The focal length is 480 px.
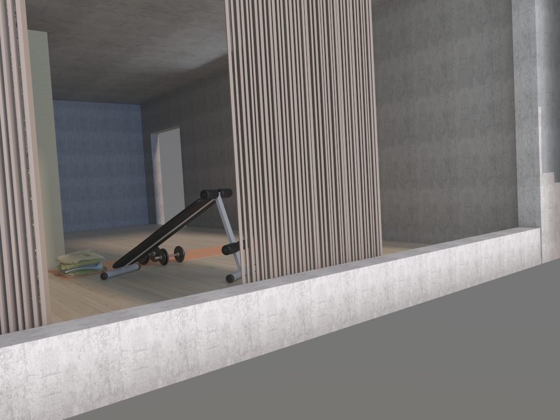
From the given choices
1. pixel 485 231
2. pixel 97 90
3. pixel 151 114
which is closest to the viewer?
pixel 485 231

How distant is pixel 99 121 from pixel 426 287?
9354 mm

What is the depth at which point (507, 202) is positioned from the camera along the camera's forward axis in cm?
466

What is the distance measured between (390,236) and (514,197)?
157cm

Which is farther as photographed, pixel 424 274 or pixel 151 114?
pixel 151 114

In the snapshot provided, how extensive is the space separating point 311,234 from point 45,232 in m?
3.58

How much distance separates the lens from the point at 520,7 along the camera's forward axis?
411 centimetres

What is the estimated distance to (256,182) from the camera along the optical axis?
2554 millimetres

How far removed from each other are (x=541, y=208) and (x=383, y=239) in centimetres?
206

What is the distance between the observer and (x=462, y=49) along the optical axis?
4.90 meters

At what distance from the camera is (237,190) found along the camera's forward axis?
8.12ft

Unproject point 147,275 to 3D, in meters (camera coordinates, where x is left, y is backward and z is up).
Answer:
(1.20, -4.38, -0.59)

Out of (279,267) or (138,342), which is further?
(279,267)

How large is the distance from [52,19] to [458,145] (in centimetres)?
470

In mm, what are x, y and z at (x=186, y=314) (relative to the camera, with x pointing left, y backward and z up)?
(398, -2070, -445)

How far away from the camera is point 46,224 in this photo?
518 cm

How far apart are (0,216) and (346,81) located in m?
2.02

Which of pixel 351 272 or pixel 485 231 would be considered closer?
pixel 351 272

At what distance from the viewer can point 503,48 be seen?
4567 mm

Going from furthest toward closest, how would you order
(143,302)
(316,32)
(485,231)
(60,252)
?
1. (60,252)
2. (485,231)
3. (143,302)
4. (316,32)

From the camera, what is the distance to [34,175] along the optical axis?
1891 mm

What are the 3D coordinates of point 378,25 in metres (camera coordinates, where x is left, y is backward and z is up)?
(-1.15, -5.70, 2.16)

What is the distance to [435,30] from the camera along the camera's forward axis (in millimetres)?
5123
